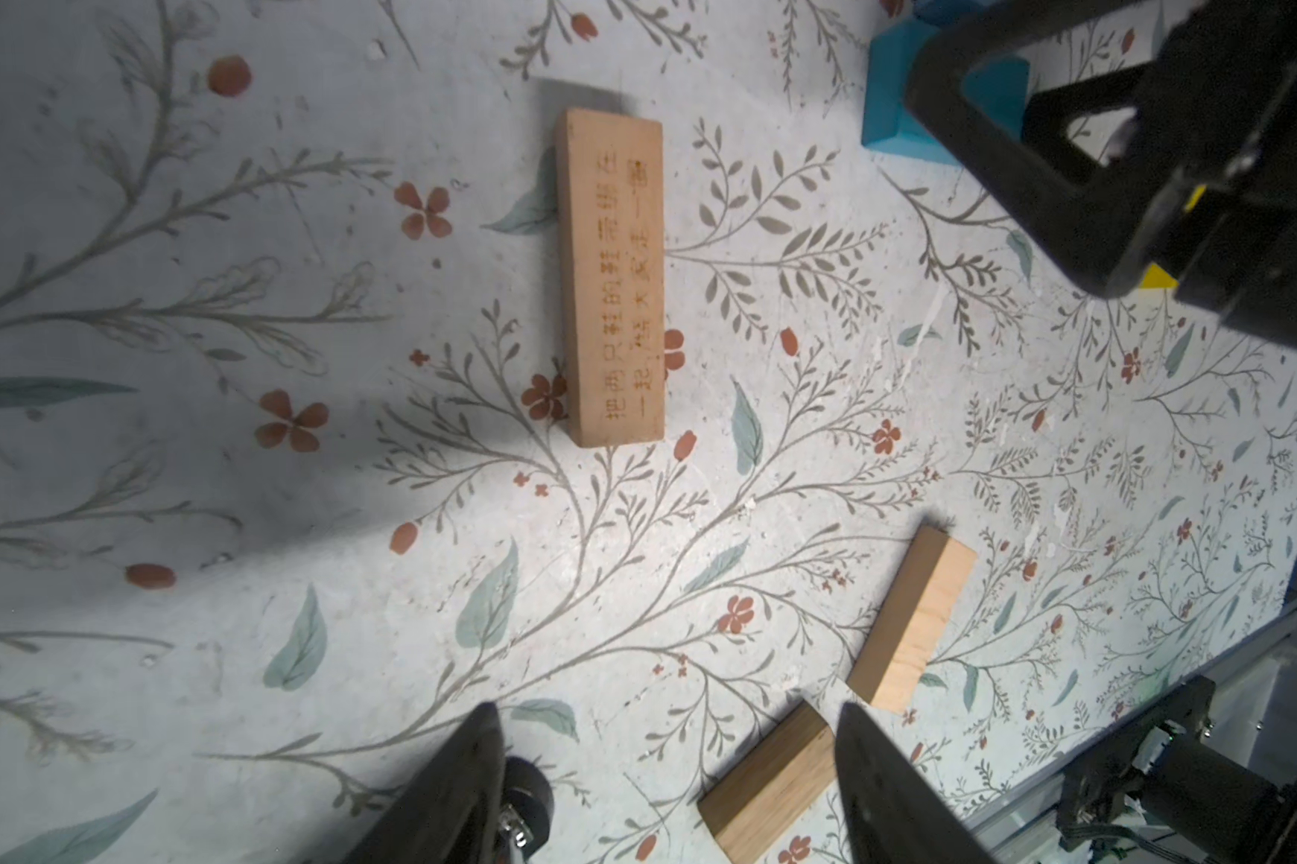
To grasp the engraved tan block, the gripper must open about 0.03 meters.
Looking through the camera, the engraved tan block is about 0.12 meters away.
